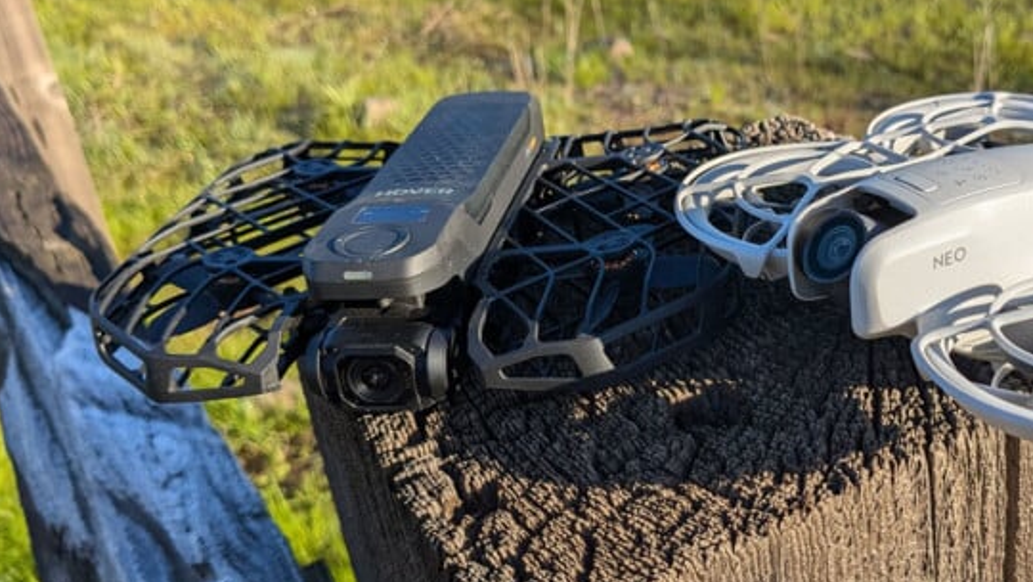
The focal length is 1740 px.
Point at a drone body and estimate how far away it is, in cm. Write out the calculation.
Pixel: (423, 265)
Edge pixels: (90, 311), (687, 236)
Apparent span = sqrt((687 - 90)^2 + (311 - 236)^2) = 602 px
Real span ≈ 15.6 cm
Depth = focal length * real span / apparent span = 1740 * 15.6 / 602 = 45.1 cm
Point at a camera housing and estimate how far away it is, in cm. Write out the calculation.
Pixel: (379, 362)
Edge pixels: (303, 358), (450, 364)
Apparent span = sqrt((450 - 303)^2 + (364 - 358)^2) = 147 px
Real span ≈ 3.5 cm
Depth = focal length * real span / apparent span = 1740 * 3.5 / 147 = 41.4 cm
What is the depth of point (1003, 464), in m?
0.421
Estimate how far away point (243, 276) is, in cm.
46.6
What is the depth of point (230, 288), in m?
0.478
